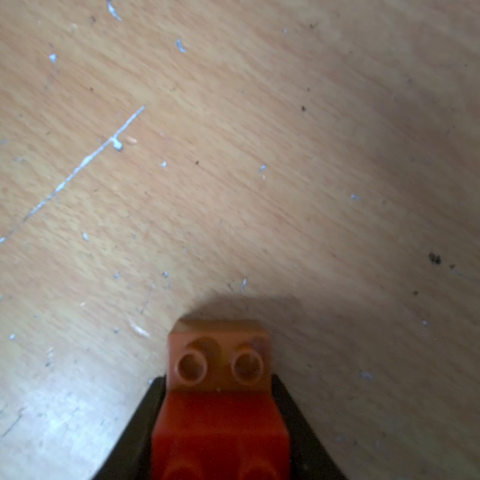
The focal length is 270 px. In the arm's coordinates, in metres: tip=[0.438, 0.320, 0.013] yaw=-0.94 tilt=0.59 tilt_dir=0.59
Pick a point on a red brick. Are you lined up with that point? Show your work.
Red brick: at (220, 432)
Spot straight below the gripper: (211, 390)
Offset right in the picture ≈ 0.001 m
Offset up in the picture ≈ 0.003 m
Picture right, in the arm's axes = (cos(yaw), sin(yaw)) = (cos(-0.94), sin(-0.94)) = (0.590, -0.808)
Picture up, in the arm's axes = (-sin(yaw), cos(yaw)) = (0.808, 0.590)
Move = offset right · picture right + offset up · picture up = 0.001 · (0.590, -0.808) + 0.003 · (0.808, 0.590) = (0.003, 0.001) m
Target = tip + move = (0.438, 0.320) + (0.003, 0.001) = (0.441, 0.321) m
Distance to move = √(0.003² + 0.001²) = 0.003 m
Lined up (within 0.02 m)? 0.003 < 0.02, so yes
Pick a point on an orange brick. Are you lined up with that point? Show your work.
Orange brick: at (218, 357)
Spot straight below the gripper: (211, 390)
Offset right in the picture ≈ 0.002 m
Offset up in the picture ≈ 0.015 m
Picture right, in the arm's axes = (cos(yaw), sin(yaw)) = (cos(-0.94), sin(-0.94)) = (0.590, -0.808)
Picture up, in the arm's axes = (-sin(yaw), cos(yaw)) = (0.808, 0.590)
Move = offset right · picture right + offset up · picture up = 0.002 · (0.590, -0.808) + 0.015 · (0.808, 0.590) = (0.013, 0.007) m
Target = tip + move = (0.438, 0.320) + (0.013, 0.007) = (0.451, 0.327) m
Distance to move = √(0.013² + 0.007²) = 0.015 m
Lined up (within 0.02 m)? 0.015 < 0.02, so yes
